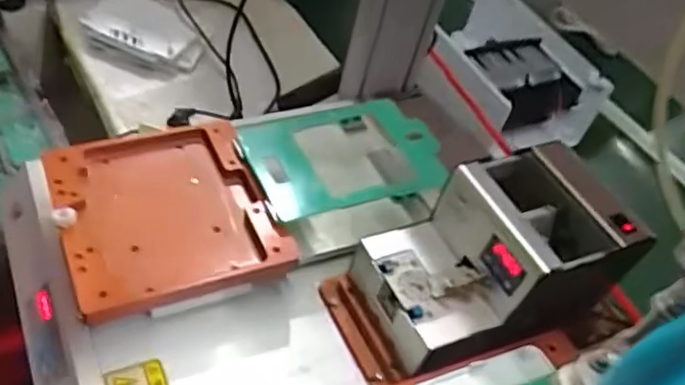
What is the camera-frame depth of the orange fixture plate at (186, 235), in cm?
58.7
